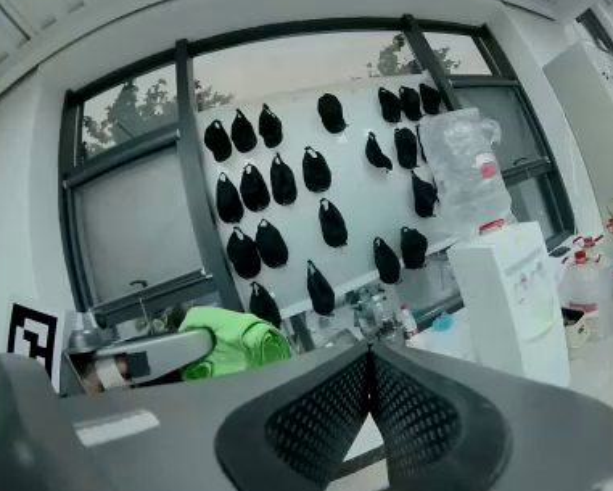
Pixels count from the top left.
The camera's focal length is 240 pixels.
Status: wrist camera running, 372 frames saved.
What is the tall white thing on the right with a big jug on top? A water dispenser
Looking at this photo, what's the depth of the dispenser at (510, 297)? A rough figure will do. 25 inches.
For the point at (496, 380) and the point at (332, 271), which is farther from the camera? The point at (332, 271).
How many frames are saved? 372 frames
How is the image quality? Slightly soft, with wide-angle distortion
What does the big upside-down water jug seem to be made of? It seems to be made of clear plastic.
How far does the camera sit from the spot at (232, 342)? A rough figure will do. 9 inches.
Taking 30 inches as the threshold, is the point at (448, 277) beyond it from the camera? Return a boolean. True
